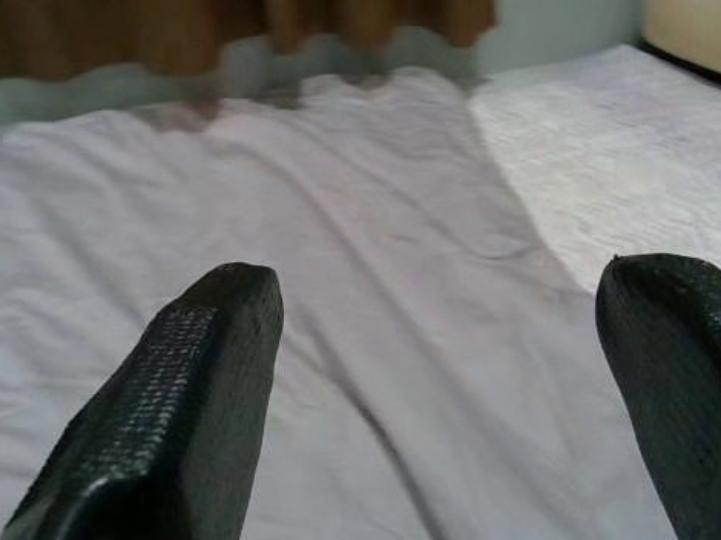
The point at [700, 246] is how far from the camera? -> 0.639 metres from the camera.
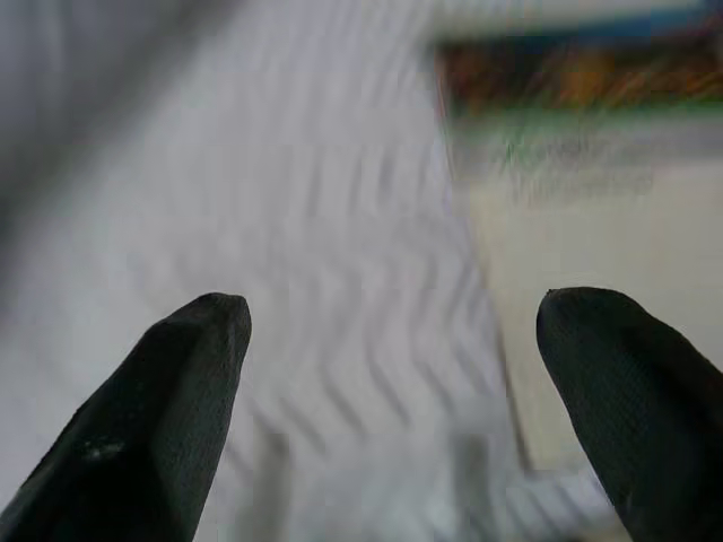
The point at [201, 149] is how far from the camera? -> 0.241 metres from the camera.
